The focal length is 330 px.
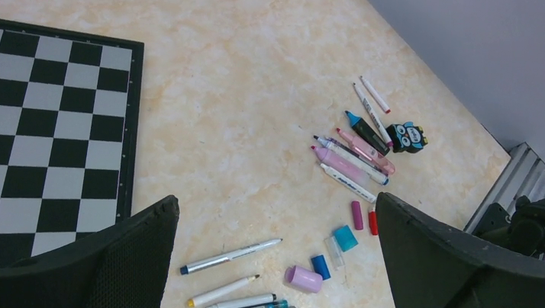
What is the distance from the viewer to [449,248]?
0.278 feet

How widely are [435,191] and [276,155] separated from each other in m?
0.293

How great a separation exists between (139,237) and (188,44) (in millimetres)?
467

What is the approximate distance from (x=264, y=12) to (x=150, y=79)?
0.852 feet

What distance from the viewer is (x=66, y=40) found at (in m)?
0.430

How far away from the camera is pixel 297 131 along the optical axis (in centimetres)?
51.8

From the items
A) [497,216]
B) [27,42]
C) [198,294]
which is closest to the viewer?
[198,294]

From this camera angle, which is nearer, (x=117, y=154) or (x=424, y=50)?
(x=117, y=154)

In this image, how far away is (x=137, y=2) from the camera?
1.709ft

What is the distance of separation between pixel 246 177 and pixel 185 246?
0.401 ft

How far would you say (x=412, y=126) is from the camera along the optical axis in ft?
1.920

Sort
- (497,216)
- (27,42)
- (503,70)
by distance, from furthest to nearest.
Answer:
(503,70)
(497,216)
(27,42)

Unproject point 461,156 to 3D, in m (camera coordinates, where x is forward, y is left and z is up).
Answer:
(0.623, -0.363, -0.005)

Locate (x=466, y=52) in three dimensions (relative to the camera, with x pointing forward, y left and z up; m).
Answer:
(0.697, -0.418, 0.218)

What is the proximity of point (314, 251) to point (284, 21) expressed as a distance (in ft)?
1.367

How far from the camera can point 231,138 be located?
0.474 meters

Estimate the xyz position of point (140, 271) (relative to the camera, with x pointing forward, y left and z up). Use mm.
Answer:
(106, 42, -38)

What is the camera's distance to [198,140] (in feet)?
1.495

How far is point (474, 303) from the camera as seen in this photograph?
7.3cm

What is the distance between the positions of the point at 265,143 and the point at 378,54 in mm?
344

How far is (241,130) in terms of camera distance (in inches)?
19.10

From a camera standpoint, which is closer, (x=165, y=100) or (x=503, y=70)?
(x=165, y=100)

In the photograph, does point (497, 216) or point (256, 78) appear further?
point (497, 216)
